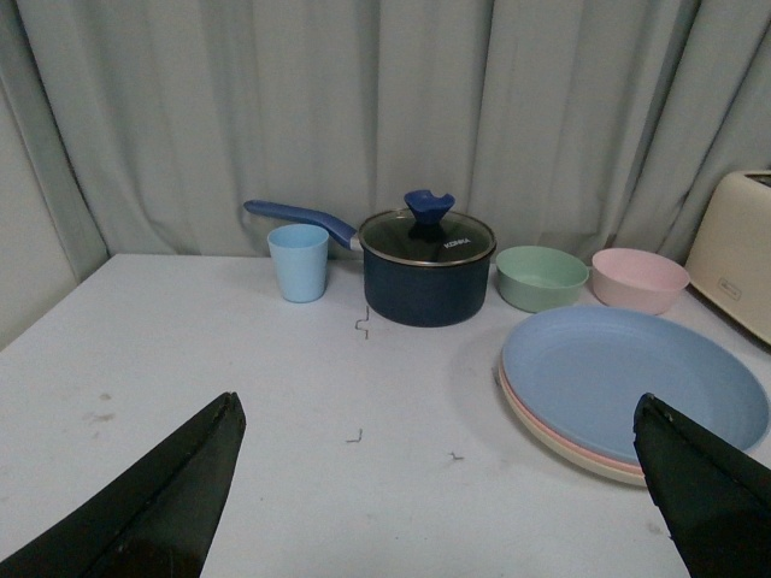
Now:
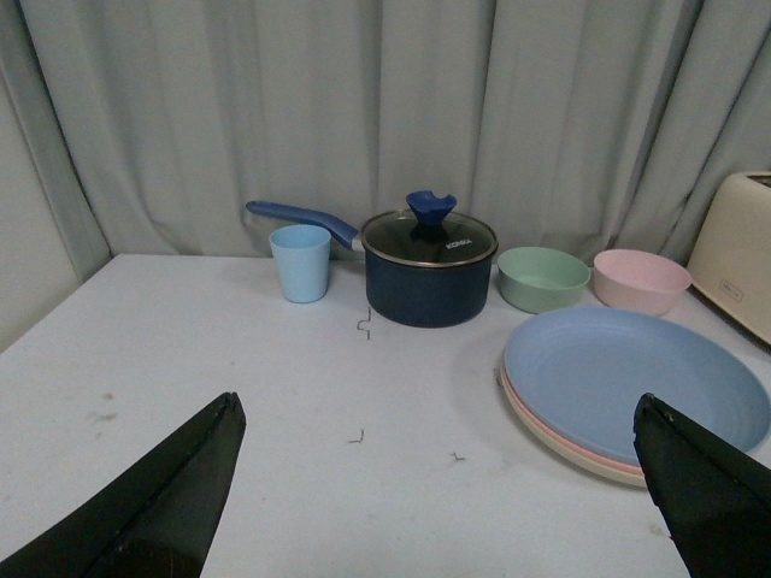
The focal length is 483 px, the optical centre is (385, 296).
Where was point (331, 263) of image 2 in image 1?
[329, 262]
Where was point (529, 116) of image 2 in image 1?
[527, 115]
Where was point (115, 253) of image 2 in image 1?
[112, 253]
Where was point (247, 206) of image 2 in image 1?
[245, 205]
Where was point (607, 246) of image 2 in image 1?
[606, 245]
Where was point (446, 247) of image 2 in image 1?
[444, 246]
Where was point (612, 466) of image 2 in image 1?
[611, 466]
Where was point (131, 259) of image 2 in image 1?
[129, 259]
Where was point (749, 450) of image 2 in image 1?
[747, 450]
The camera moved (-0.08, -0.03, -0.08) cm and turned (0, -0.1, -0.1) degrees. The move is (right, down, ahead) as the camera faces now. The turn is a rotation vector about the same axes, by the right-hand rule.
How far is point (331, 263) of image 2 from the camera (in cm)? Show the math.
Same point in image 1: (329, 262)
Lens distortion: small
Corrected for the turn = (329, 262) rotated by (0, 0.1, 0.1) degrees = (330, 262)
Shift in x = 330 - 331 = -1 px, too small to triangulate
Depth by eye ≈ 74.1 cm
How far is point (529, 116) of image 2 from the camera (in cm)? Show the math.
Same point in image 1: (527, 115)
Lens distortion: small
Corrected for the turn = (527, 115) rotated by (0, 0.1, 0.1) degrees = (528, 115)
Shift in x = 528 - 529 = -1 px, too small to triangulate
Depth by eye ≈ 58.6 cm
